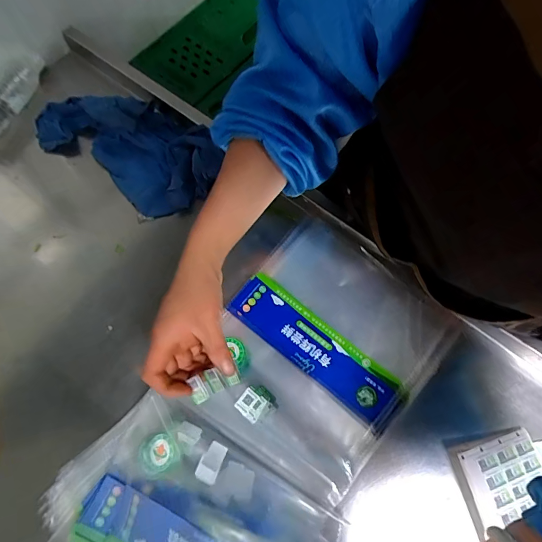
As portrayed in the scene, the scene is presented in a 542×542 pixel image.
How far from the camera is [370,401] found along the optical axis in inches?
18.91

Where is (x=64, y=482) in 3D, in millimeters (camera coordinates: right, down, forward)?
(-250, 257, 443)

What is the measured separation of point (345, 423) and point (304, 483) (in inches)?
3.45

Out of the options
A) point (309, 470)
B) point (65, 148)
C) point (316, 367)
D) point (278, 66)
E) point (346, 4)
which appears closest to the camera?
point (346, 4)

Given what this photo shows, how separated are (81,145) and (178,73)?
1.057ft

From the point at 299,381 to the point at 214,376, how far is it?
0.16 meters

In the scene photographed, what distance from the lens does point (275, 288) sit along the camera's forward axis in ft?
1.74

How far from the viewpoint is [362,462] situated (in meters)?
0.46

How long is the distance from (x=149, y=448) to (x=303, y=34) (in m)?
0.46

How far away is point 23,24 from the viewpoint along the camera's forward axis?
2.210 ft

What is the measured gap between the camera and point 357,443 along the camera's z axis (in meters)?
0.46

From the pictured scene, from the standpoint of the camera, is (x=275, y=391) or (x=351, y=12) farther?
(x=275, y=391)

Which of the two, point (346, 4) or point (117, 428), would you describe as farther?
point (117, 428)

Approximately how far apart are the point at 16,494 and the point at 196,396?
922 mm

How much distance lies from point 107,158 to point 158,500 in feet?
1.61

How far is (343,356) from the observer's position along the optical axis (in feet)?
1.64

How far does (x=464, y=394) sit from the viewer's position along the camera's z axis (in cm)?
49.0

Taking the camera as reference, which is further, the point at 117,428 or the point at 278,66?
the point at 117,428

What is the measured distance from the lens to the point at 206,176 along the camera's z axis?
1.784 ft

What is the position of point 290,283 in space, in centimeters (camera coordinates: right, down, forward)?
(2.9, 1.8, 53.8)

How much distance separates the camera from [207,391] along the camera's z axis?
364 mm

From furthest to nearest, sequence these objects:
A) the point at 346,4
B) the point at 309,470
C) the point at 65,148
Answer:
the point at 65,148 → the point at 309,470 → the point at 346,4

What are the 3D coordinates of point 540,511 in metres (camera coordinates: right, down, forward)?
(0.214, 0.191, 0.290)
